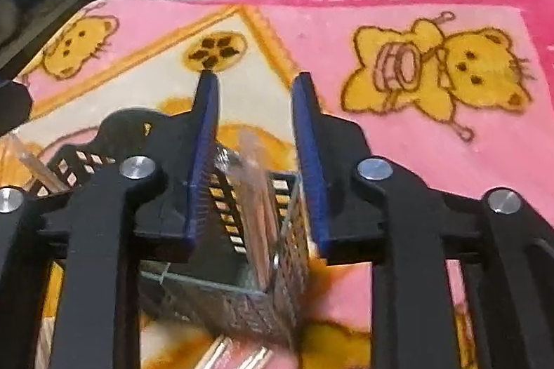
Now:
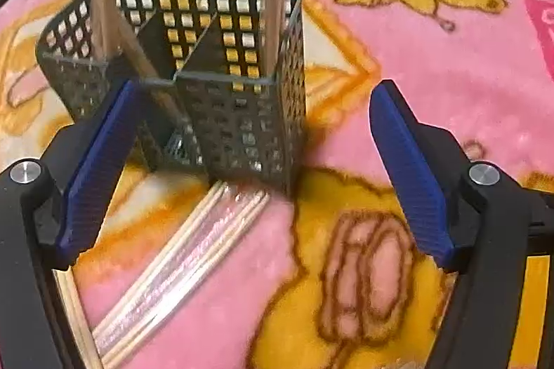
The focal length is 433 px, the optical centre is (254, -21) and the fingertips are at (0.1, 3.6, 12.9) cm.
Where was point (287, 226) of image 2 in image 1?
out of view
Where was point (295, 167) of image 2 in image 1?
[298, 323]
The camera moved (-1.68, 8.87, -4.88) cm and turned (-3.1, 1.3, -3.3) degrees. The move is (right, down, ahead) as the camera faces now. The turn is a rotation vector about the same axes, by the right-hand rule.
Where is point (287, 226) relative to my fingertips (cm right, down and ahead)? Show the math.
Match in image 1: out of view, so can't triangulate
Depth ≈ 24.8 cm
Right of the camera ≈ 2.2 cm
Down from the camera ≈ 16.1 cm
Offset = (right, down, depth) − fingertips = (2.2, 16.1, 24.8) − (0.1, 3.6, 12.9) = (2.1, 12.5, 11.9) cm
Between the fingers? no
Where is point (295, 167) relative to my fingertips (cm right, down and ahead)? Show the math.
Match in image 1: (298, 323)
Lens distortion: too large to triangulate
Depth ≈ 27.5 cm
Right of the camera ≈ 2.8 cm
Down from the camera ≈ 12.8 cm
Offset = (right, down, depth) − fingertips = (2.8, 12.8, 27.5) − (0.1, 3.6, 12.9) = (2.7, 9.2, 14.6) cm
Between the fingers? no
